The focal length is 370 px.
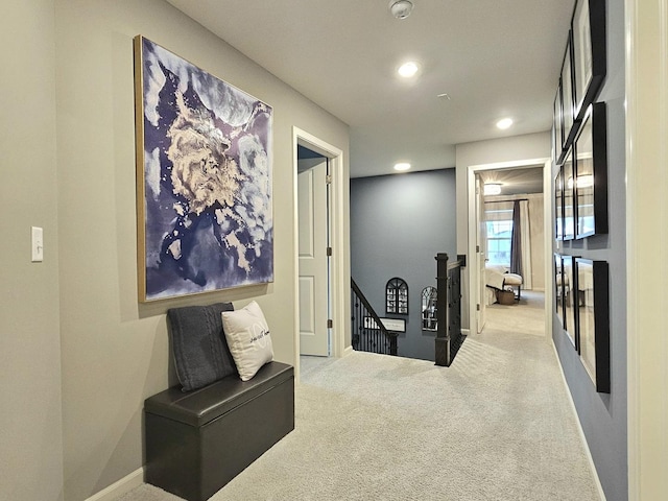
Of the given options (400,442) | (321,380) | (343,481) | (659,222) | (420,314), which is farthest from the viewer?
(420,314)

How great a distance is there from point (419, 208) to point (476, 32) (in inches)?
171

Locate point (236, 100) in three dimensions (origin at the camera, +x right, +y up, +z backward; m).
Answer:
(-0.62, 0.95, -2.34)

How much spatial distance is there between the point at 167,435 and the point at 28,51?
164 cm

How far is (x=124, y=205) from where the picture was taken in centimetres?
173

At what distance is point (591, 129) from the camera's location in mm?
1543

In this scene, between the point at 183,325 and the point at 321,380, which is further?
the point at 321,380

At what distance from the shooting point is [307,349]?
3.87 meters

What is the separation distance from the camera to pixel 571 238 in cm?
218

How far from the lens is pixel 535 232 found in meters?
9.32

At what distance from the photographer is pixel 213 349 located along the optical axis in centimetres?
204

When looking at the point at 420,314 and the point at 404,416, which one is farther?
the point at 420,314

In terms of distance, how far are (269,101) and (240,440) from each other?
2259 mm

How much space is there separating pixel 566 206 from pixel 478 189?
2.50 meters

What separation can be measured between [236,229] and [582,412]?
7.61ft

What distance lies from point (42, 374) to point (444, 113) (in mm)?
3579

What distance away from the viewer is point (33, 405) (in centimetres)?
127

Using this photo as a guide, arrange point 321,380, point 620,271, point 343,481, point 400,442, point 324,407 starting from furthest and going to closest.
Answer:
point 321,380
point 324,407
point 400,442
point 343,481
point 620,271

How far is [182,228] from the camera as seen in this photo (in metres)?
1.95

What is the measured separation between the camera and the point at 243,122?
241 centimetres

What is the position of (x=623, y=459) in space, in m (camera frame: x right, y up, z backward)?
(0.98, -0.71, -1.25)

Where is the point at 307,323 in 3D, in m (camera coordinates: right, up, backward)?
(-0.28, -0.76, -3.88)

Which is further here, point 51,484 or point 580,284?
point 580,284
